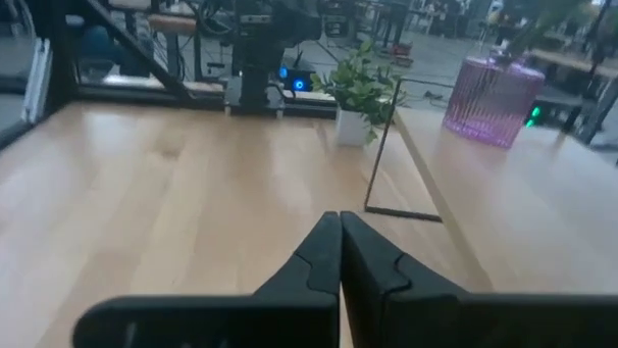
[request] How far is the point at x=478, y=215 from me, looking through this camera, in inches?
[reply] 7.7
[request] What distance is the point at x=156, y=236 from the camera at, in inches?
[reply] 13.9
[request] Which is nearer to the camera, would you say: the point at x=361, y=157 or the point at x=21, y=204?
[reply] point at x=21, y=204
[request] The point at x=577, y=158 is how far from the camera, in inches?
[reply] 11.8
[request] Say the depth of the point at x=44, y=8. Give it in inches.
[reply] 21.7
